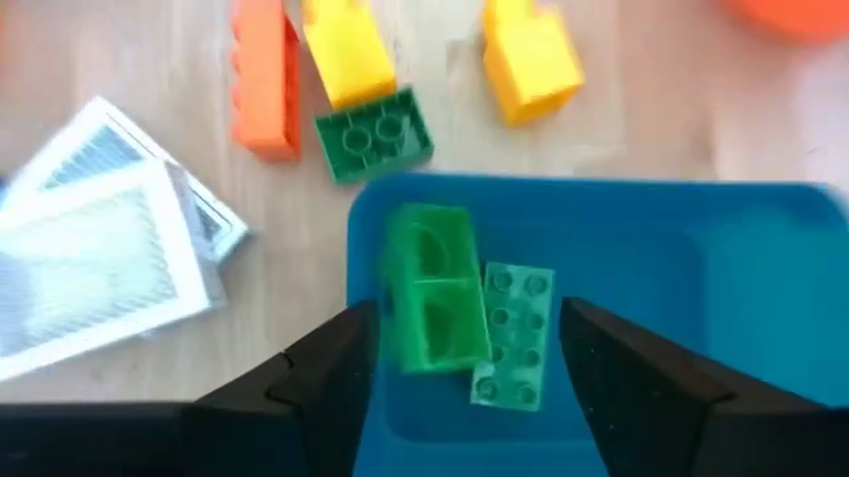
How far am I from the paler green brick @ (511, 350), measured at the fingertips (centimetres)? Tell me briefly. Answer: About 8.9 cm straight-line.
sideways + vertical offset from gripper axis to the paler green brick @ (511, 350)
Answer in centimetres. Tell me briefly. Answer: Go 2.7 cm right and 5.5 cm down.
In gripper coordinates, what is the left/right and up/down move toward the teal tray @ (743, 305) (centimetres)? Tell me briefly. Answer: Move 13.7 cm right and 4.1 cm down.
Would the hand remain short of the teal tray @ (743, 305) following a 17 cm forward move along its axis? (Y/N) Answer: N
